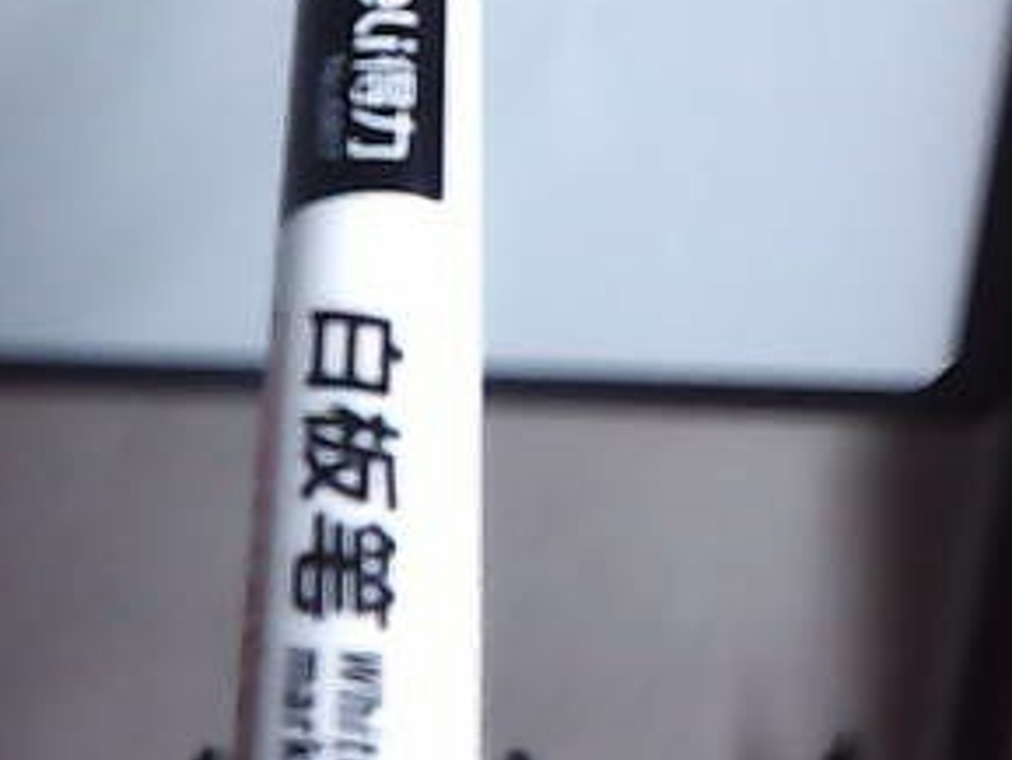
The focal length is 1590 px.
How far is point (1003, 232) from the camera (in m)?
0.449
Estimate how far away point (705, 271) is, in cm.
46.6
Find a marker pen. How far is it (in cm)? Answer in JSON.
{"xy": [358, 681], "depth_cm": 9.1}
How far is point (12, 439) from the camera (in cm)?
149.4
